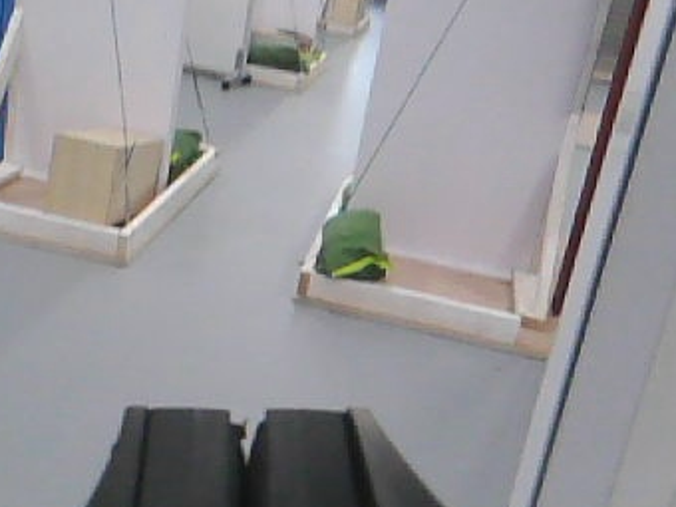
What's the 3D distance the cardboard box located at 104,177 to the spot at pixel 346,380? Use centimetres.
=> 99.7 centimetres.
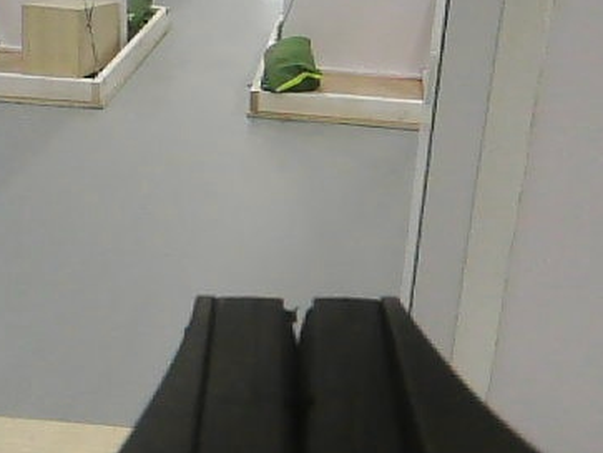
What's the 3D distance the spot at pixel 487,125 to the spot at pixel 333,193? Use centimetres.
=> 177.2 centimetres.
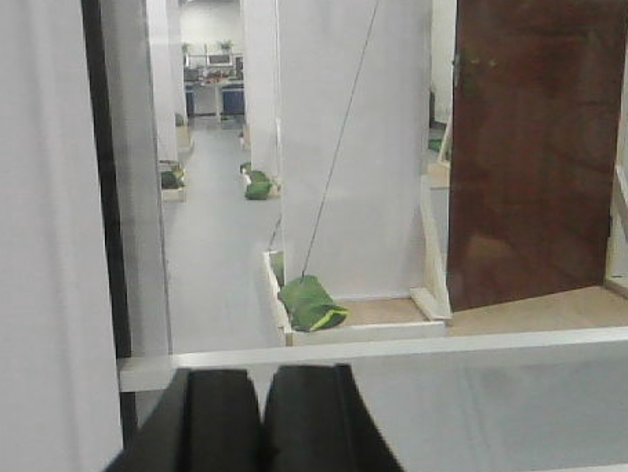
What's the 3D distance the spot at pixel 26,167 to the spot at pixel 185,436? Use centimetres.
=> 19.3 centimetres.
